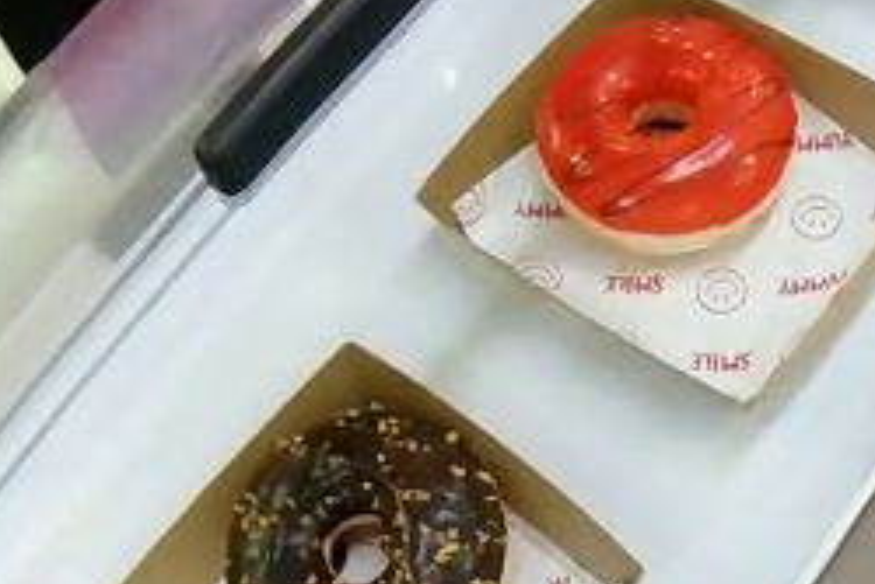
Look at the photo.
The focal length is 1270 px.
I'm about to grab the red donut at (x=670, y=120). How wide is it? Give it in inches.
Answer:
3.6 inches
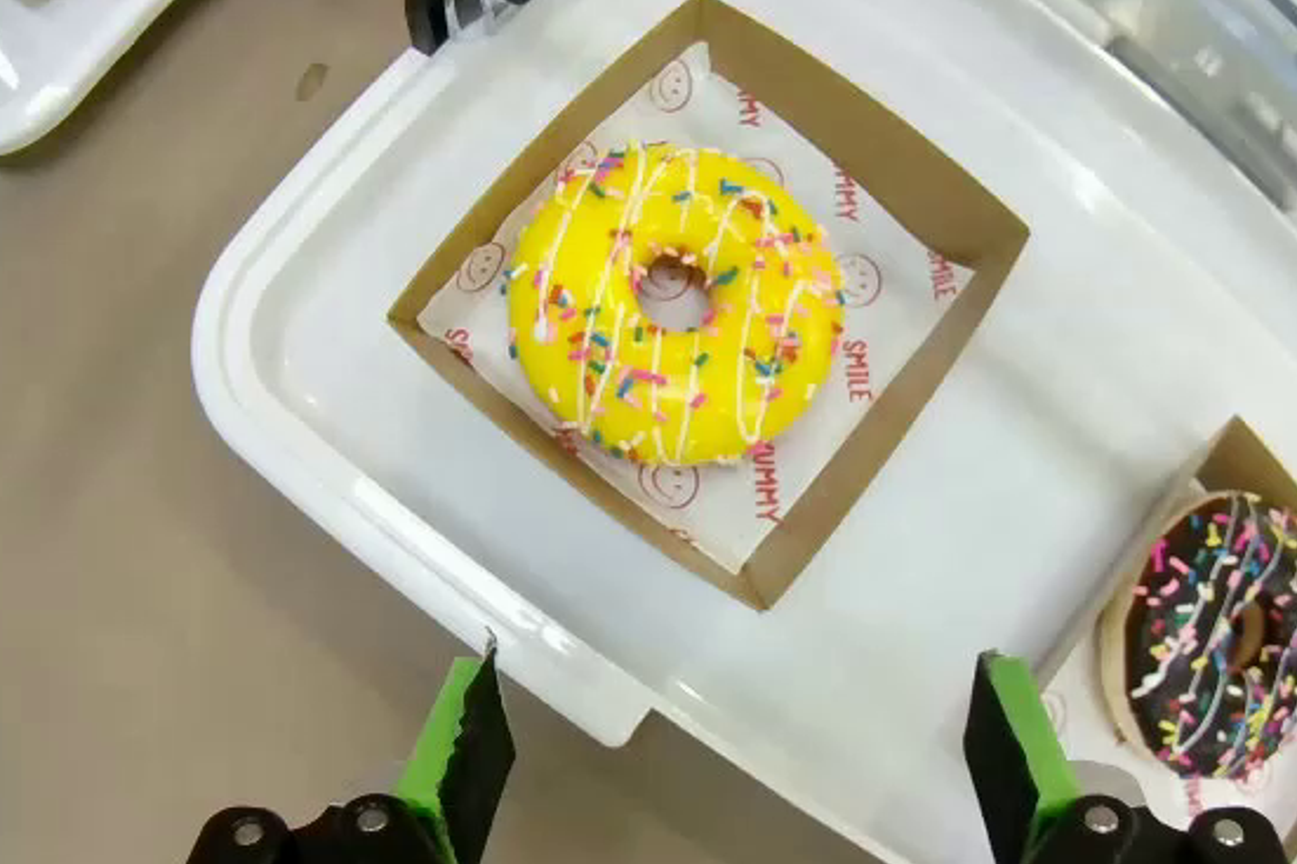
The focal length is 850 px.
I'm about to grab the cardboard box at (x=914, y=180). How wide is it? Give it in inches.
Answer:
5.2 inches
